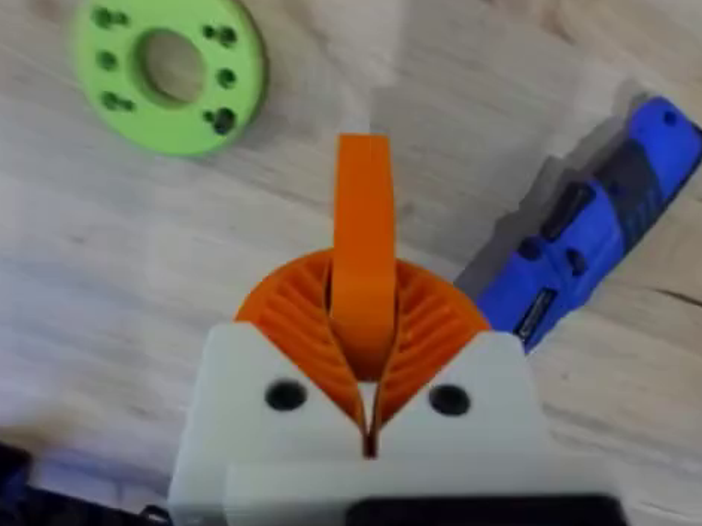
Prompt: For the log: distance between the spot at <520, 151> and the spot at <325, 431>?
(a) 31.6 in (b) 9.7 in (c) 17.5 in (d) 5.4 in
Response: (b)

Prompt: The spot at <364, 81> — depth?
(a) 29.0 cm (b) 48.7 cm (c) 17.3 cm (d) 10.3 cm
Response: (a)

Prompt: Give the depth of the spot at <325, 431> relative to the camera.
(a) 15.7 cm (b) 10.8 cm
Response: (b)

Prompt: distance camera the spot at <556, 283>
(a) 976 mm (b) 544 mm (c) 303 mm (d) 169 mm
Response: (c)

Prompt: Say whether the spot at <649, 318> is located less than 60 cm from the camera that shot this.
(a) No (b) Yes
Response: (b)

